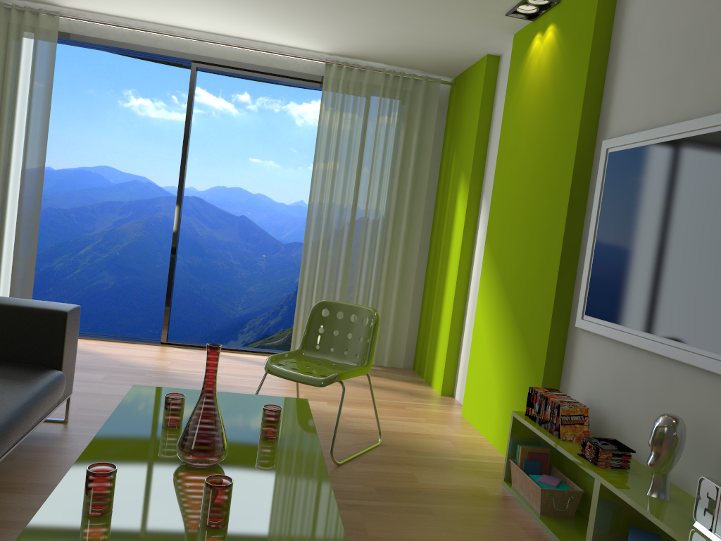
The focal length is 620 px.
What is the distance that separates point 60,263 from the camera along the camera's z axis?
34.6ft

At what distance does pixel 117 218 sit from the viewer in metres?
10.9

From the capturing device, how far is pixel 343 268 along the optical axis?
542cm

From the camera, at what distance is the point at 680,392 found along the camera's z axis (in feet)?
7.82

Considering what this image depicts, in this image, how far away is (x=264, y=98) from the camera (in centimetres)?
1137

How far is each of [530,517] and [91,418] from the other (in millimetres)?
2305

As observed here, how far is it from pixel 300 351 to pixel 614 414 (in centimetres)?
172

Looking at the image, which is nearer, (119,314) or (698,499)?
(698,499)

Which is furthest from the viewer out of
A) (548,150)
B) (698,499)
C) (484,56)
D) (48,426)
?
(484,56)

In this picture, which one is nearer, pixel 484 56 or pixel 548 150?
pixel 548 150

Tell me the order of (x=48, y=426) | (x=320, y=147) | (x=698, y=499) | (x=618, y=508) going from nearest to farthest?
1. (x=698, y=499)
2. (x=618, y=508)
3. (x=48, y=426)
4. (x=320, y=147)

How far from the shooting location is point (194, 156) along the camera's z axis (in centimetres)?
1121

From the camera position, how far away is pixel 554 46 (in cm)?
358

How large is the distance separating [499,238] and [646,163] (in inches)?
55.9

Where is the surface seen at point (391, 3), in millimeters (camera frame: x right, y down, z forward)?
(198, -1688, 3955)

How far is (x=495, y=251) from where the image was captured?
411cm

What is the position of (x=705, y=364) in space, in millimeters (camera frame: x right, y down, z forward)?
(1230, 335, 2224)

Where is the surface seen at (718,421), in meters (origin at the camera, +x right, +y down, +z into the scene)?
(1.25, 0.53, 2.18)

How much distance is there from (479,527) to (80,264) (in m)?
9.74

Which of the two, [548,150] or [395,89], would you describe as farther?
[395,89]

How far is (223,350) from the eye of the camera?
17.8ft

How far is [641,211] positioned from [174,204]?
31.7ft

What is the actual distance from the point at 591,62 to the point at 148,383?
3314 mm
